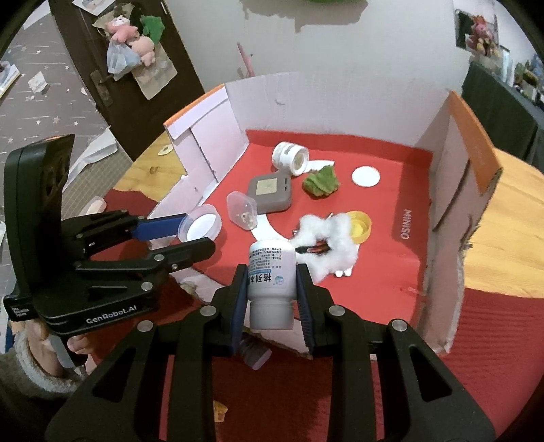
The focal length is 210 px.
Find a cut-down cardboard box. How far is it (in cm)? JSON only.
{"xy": [429, 149], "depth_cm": 17.4}
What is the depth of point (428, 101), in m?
0.14
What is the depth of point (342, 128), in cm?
22.2
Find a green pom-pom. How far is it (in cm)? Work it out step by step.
Location: (322, 183)
Opposite edges: (305, 191), (335, 176)
Size in pixels = √((335 − 305)² + (191 − 176)²) = 34 px
True size ≈ 3.5 cm
Depth = focal length × true size / size in pixels = 210 × 3.5 / 34 = 21.6 cm
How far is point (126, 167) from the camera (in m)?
1.01
